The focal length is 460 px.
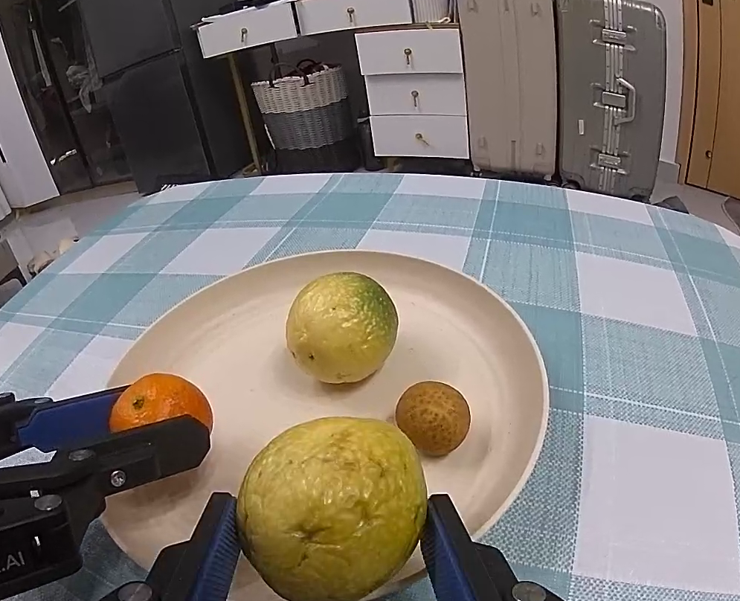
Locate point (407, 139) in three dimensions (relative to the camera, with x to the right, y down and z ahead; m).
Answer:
(0.147, -0.620, 1.668)

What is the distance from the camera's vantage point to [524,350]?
7.85 inches

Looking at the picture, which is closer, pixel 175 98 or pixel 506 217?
pixel 506 217

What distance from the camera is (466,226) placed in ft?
1.18

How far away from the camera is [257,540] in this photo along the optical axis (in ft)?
0.32

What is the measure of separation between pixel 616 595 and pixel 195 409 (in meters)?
0.18

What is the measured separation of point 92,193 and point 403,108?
2.08m

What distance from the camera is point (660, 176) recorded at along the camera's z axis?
1.76m

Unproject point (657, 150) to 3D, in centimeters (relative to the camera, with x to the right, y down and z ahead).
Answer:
(96.8, -56.1, 127.6)

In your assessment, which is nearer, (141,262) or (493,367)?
(493,367)

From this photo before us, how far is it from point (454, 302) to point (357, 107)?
5.839ft

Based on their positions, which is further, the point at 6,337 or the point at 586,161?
the point at 586,161

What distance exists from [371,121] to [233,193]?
4.333ft

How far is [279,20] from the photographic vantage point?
1481mm

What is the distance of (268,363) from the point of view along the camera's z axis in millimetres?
241

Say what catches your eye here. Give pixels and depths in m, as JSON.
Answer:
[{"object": "yellow-green guava", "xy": [332, 511], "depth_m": 0.096}, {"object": "small brown longan", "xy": [432, 418], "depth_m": 0.174}, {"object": "checked tablecloth", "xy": [681, 358], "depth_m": 0.221}]

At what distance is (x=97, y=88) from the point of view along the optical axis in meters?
2.02

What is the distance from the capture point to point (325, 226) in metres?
0.38
